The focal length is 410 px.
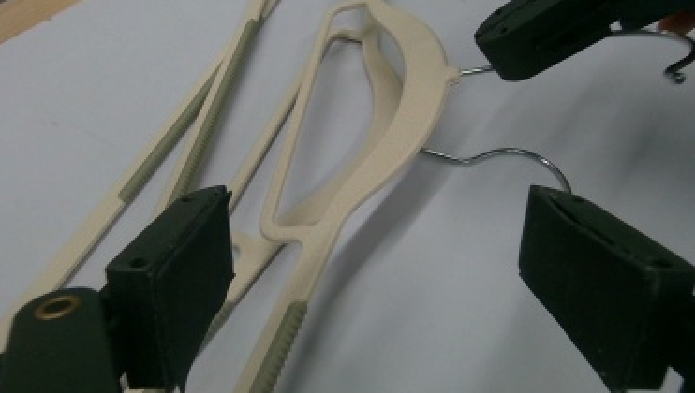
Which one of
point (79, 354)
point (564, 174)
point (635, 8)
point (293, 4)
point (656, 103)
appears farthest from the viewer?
point (293, 4)

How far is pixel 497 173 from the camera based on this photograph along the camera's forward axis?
196 millimetres

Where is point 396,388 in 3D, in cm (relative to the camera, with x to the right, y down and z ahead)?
(1.7, 6.9, 14.8)

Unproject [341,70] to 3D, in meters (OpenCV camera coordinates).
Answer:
(-0.004, -0.075, 0.238)

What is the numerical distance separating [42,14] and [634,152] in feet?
1.370

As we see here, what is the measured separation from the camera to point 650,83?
225 millimetres

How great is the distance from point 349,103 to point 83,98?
0.156 meters

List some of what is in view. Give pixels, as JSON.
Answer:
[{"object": "hanger", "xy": [396, 103]}]

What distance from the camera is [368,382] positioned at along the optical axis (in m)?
0.149

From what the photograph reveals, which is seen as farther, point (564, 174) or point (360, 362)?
point (564, 174)

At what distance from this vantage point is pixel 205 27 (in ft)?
0.864

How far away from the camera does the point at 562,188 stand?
0.627 ft

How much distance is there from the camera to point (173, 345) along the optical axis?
70mm

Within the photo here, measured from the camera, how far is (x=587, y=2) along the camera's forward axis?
13.4 centimetres

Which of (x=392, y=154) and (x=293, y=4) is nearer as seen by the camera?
(x=392, y=154)

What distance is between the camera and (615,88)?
0.735 ft

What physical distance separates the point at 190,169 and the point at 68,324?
151mm
